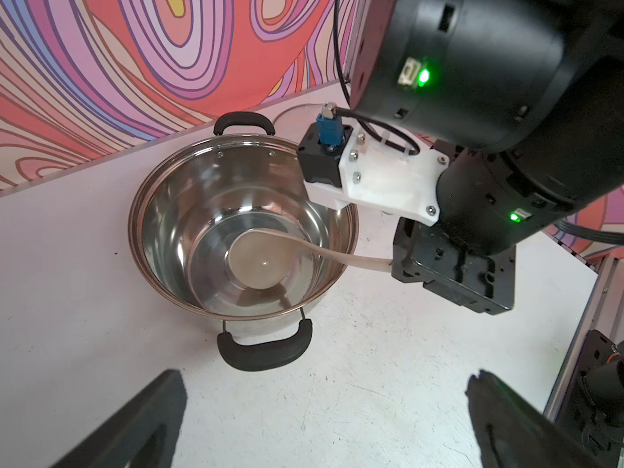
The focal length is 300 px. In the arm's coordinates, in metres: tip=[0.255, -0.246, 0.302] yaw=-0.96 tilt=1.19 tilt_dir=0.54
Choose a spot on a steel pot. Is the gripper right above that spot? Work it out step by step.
Steel pot: pixel (176, 217)
Spot straight below the gripper: (279, 463)
Gap right in the image ≈ -0.159 m
Gap up in the image ≈ 0.226 m
Image right, in the arm's axes = (cos(yaw), sin(yaw)) = (cos(-0.96), sin(-0.96)) = (0.574, -0.819)
Image up, in the arm's axes = (-sin(yaw), cos(yaw)) = (0.819, 0.574)
Move = gap right * image right + gap up * image up = -0.159 * (0.574, -0.819) + 0.226 * (0.819, 0.574) = (0.094, 0.260) m
New position = tip + move = (0.255, -0.246) + (0.094, 0.260) = (0.349, 0.014) m
Length of the move = sqrt(0.094^2 + 0.260^2) = 0.276 m
Lined up (within 0.02 m)? 0.276 >= 0.02, so no
